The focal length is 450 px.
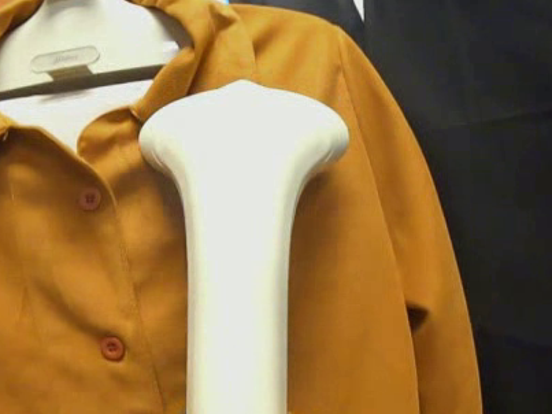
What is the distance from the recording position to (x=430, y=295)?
25.4cm

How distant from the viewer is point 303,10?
3.055ft

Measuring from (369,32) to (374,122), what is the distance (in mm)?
834

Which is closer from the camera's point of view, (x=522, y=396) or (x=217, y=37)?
(x=217, y=37)

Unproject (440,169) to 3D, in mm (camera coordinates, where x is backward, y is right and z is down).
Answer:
(-783, 302, -81)

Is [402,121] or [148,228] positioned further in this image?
[402,121]

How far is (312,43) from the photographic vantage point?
29.5cm

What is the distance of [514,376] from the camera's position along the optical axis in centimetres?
57.7

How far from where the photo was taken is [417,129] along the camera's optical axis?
847mm

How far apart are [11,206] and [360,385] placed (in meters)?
0.237

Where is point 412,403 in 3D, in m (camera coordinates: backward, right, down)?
(-0.238, 0.085, 0.134)

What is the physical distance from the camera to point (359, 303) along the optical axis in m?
0.245

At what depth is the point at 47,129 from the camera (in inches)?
9.57

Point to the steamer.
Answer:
(239, 302)

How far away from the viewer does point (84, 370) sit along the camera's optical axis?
22.0 centimetres

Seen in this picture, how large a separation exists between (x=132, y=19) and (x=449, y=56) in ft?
2.080

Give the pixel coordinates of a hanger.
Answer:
[74, 40]

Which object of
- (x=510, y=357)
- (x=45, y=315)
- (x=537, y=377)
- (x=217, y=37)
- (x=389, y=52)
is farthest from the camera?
(x=389, y=52)

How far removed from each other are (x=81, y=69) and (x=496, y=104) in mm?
612

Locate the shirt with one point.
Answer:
(10, 261)
